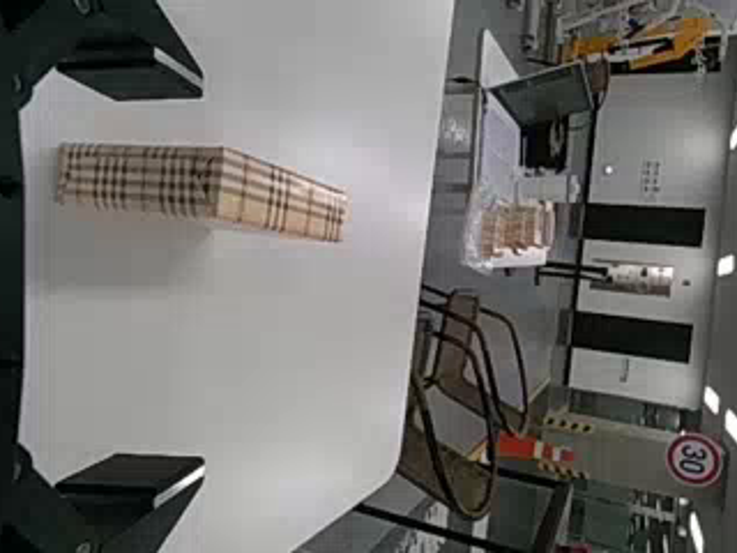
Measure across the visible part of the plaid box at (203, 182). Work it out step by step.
Physical size ~ 3.1 cm
Edge pixels: (198, 218), (208, 148)
Size in the image = sqrt((208 - 198)**2 + (218 - 148)**2) = 71 px
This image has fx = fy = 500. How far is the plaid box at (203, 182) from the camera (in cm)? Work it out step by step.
Distance from the camera = focal length * physical size / size in the image = 500 * 3.1 / 71 = 21.8 cm
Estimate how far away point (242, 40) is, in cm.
36.3
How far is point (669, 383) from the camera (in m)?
10.040
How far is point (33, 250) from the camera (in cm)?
24.7
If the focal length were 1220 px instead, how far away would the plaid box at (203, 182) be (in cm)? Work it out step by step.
Distance from the camera = focal length * physical size / size in the image = 1220 * 3.1 / 71 = 53.3 cm
